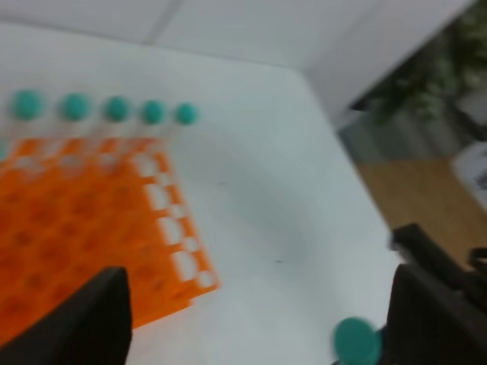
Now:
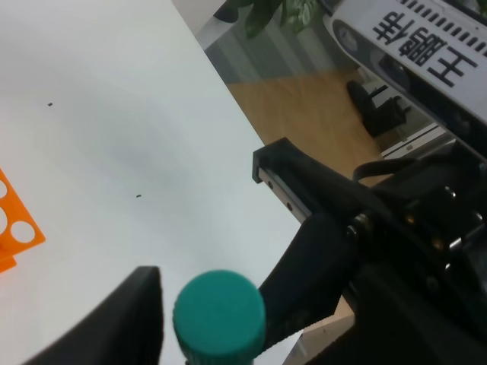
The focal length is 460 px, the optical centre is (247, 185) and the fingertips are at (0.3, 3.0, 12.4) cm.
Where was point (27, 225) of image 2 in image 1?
[210, 274]
